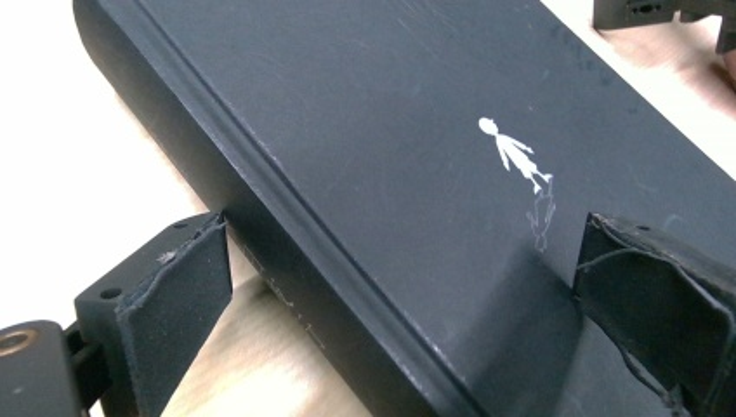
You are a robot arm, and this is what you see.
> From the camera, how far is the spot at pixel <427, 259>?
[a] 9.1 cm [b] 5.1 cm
[a] 9.1 cm
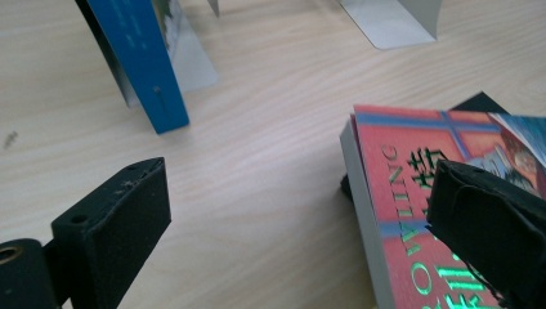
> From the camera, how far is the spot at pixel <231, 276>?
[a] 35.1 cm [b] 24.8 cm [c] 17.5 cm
[c] 17.5 cm
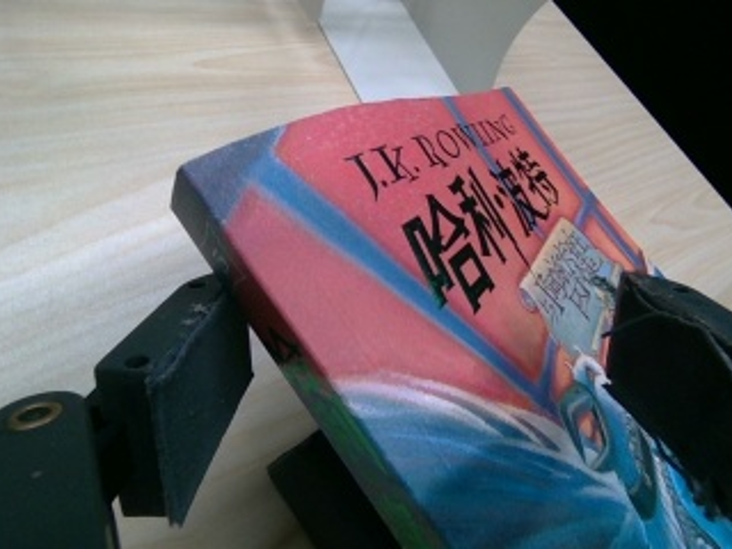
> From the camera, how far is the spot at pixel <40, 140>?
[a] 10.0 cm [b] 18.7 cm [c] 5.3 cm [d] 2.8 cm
[b] 18.7 cm
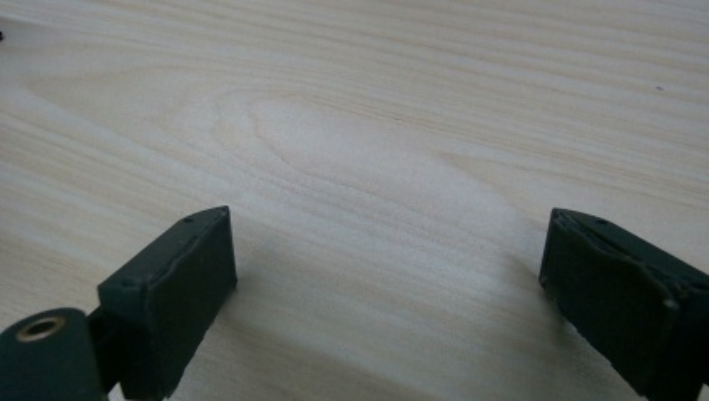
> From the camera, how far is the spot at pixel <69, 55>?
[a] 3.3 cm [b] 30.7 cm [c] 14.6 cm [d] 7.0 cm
[c] 14.6 cm
